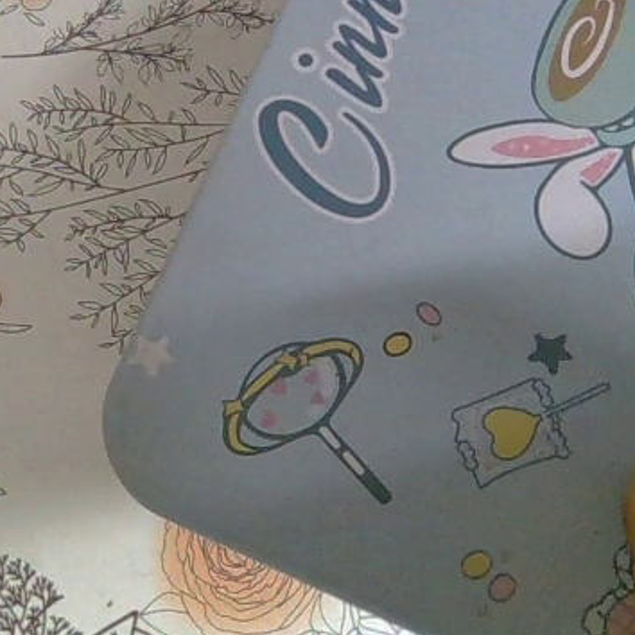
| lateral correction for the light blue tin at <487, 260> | Right. |
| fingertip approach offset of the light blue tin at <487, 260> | 1.8 cm. |
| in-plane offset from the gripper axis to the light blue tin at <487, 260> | Right: 3.0 cm, up: 2.7 cm. |
